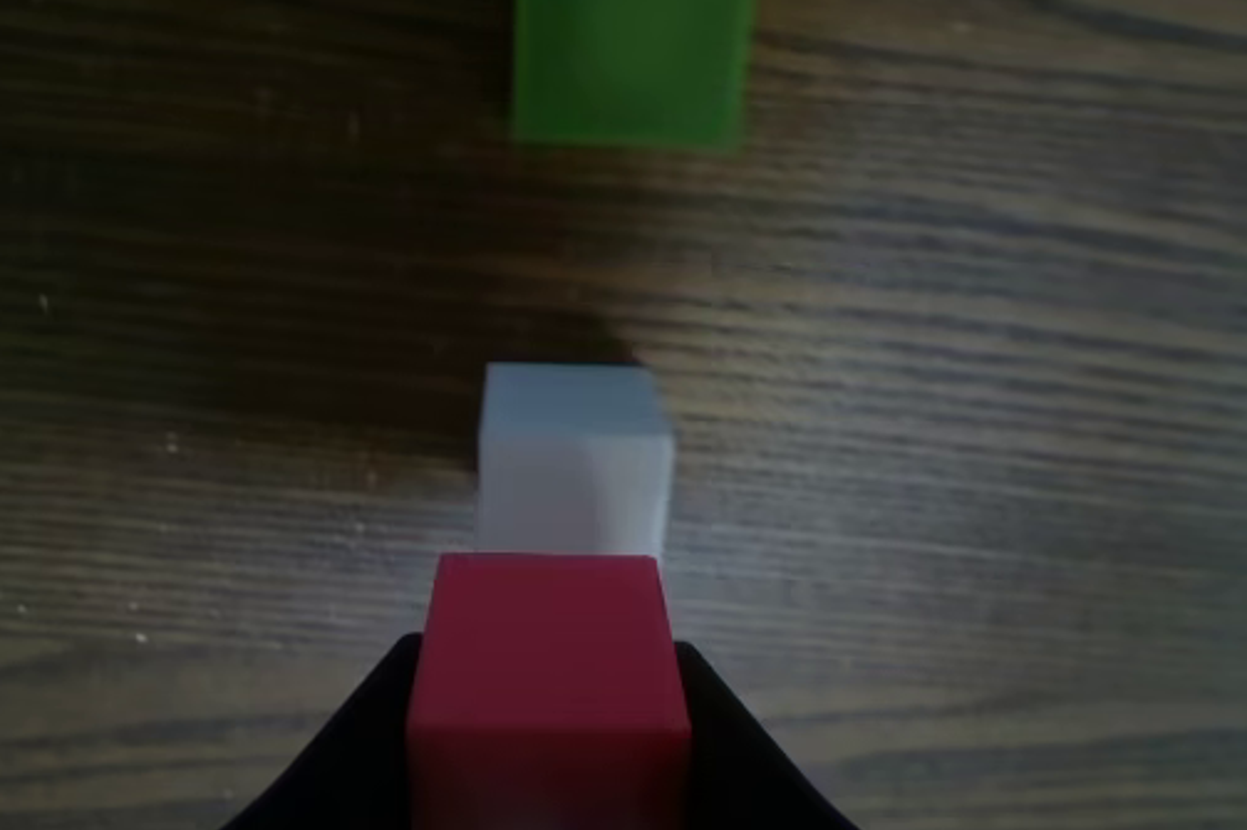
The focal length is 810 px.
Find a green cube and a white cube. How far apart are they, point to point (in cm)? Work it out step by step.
Green cube: at (633, 38), depth ≈ 8.5 cm
White cube: at (573, 452), depth ≈ 10.5 cm
Gap in the image plane ≈ 4.6 cm
Depth gap = 10.5 - 8.5 = 2.0 cm
Straight-line distance = sqrt(gap in the image plane^2 + depth gap^2) = sqrt(4.6^2 + 2.0^2) = 5.0 cm
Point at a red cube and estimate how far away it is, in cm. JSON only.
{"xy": [551, 672], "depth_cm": 7.7}
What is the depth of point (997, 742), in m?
0.161
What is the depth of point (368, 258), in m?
0.122
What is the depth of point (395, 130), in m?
0.115
